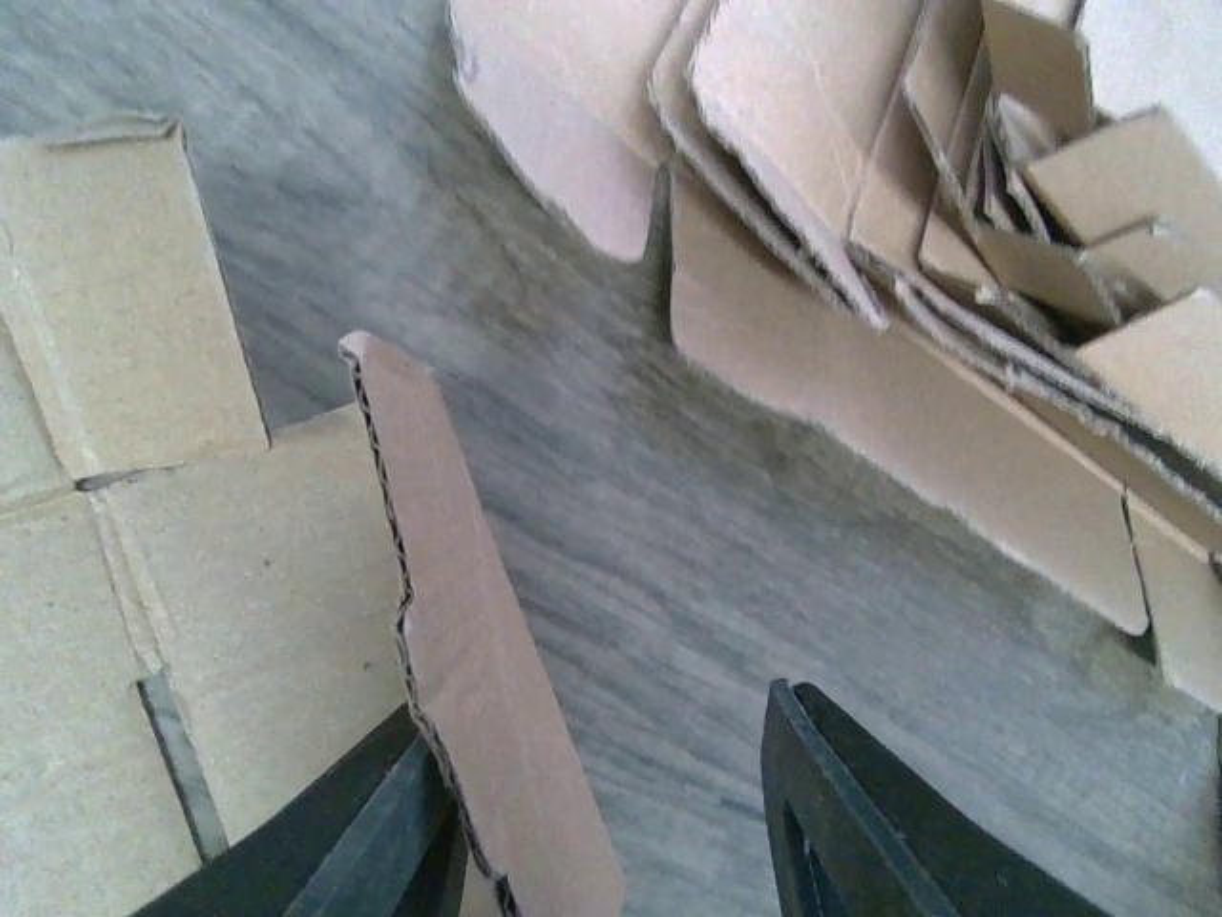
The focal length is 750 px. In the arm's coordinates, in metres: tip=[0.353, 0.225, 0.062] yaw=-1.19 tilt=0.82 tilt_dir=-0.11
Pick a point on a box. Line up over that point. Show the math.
Box: at (201, 553)
Spot straight below the gripper: (536, 711)
Offset right in the picture ≈ -0.051 m
Offset up in the picture ≈ 0.023 m
Picture right, in the arm's axes = (cos(yaw), sin(yaw)) = (cos(-1.19), sin(-1.19)) = (0.372, -0.928)
Picture up, in the arm's axes = (-sin(yaw), cos(yaw)) = (0.928, 0.372)
Move = offset right · picture right + offset up · picture up = -0.051 · (0.372, -0.928) + 0.023 · (0.928, 0.372) = (0.002, 0.056) m
Goal = tip + move = (0.353, 0.225) + (0.002, 0.056) = (0.355, 0.281) m
Distance to move = √(0.002² + 0.056²) = 0.056 m
Lined up before the move (within 0.02 m)? 0.056 ≥ 0.02, so no
